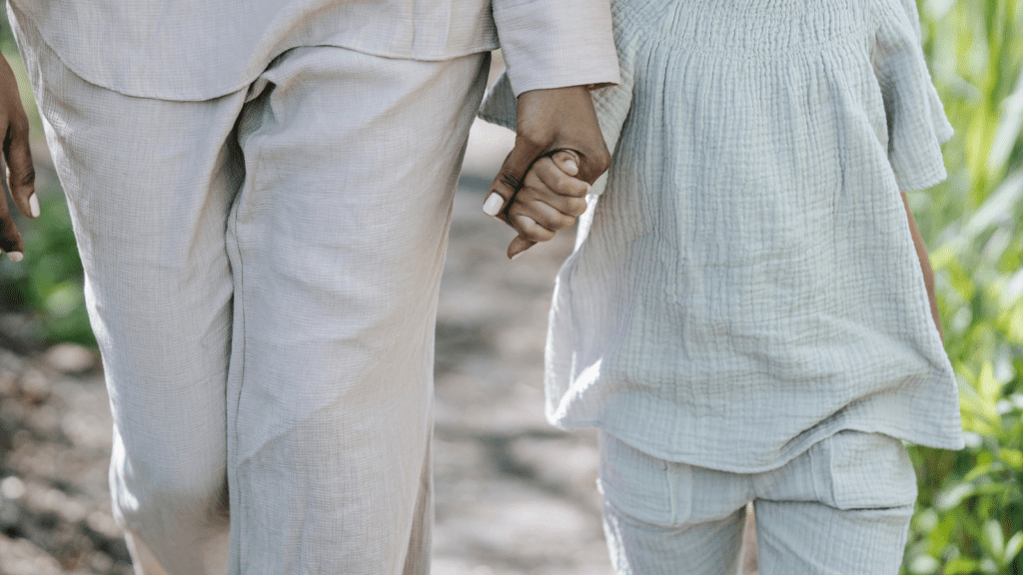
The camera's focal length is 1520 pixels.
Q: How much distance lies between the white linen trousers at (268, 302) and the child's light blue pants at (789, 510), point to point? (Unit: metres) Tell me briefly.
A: 0.53 metres or so.
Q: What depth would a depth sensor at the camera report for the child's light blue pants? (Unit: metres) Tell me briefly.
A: The child's light blue pants sits about 1.44 metres away.
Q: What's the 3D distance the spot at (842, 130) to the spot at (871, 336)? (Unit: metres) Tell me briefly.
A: Approximately 0.20 metres.
